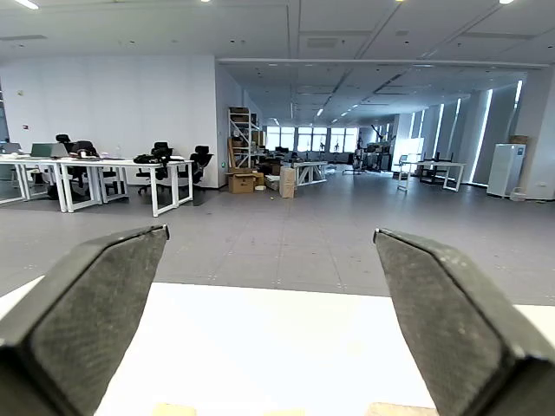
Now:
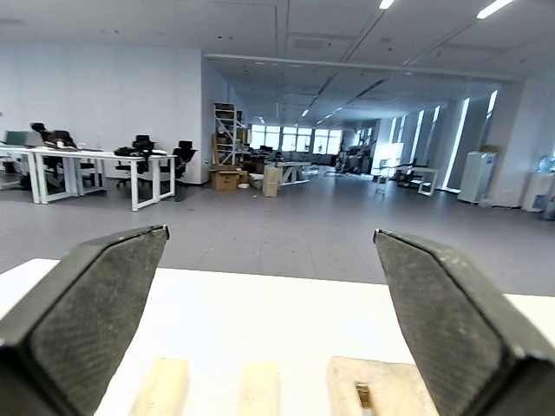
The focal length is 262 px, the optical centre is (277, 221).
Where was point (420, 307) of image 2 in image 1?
on the gripper
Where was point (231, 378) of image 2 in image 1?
out of view
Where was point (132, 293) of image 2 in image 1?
on the gripper
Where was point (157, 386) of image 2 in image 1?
out of view
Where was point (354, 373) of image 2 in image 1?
out of view
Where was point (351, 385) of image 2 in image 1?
out of view
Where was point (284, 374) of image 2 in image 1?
out of view
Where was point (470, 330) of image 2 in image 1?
on the gripper
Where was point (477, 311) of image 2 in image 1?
on the gripper
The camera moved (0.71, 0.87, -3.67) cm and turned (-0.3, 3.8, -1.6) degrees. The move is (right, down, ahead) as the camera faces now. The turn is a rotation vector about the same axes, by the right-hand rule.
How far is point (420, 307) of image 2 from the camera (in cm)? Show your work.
Match in image 1: it moves with the camera, so can't triangulate
Estimated depth ≈ 6.9 cm
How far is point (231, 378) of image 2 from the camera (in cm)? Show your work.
Match in image 1: out of view, so can't triangulate
Estimated depth ≈ 26.5 cm
